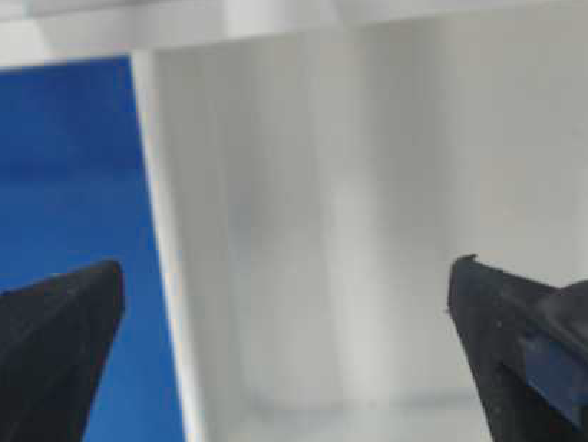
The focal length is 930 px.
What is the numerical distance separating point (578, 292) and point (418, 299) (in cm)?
28.4

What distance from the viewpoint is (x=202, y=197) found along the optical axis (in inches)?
15.55

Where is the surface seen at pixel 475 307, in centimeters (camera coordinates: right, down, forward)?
(2.8, 1.4, 14.7)

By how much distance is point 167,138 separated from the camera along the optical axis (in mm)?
368

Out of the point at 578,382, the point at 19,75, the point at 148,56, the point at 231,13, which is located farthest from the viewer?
the point at 19,75

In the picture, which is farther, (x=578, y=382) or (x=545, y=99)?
(x=545, y=99)

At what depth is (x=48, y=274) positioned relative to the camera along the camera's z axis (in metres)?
0.418

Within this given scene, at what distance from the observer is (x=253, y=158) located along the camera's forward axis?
15.85 inches

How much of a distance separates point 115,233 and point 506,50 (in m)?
0.185

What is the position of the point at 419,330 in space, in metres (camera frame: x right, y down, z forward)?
(0.056, 0.049, 0.414)

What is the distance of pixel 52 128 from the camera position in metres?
0.405

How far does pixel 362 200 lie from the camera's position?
40.4 centimetres

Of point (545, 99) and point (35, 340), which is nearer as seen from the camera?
point (35, 340)

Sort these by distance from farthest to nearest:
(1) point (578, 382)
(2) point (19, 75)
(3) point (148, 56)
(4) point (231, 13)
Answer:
(2) point (19, 75) > (3) point (148, 56) > (4) point (231, 13) > (1) point (578, 382)

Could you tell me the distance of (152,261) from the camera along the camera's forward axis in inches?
16.32

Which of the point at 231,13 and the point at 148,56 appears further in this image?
the point at 148,56

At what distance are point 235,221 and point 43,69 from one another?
4.13 inches

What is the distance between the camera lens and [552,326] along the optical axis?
0.116 m

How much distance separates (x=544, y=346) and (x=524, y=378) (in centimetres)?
1.1

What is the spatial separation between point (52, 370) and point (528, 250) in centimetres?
31.4

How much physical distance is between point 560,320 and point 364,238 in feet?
0.953

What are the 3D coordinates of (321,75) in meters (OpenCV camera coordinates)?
(0.012, -0.061, 0.395)

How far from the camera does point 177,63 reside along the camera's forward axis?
1.259ft
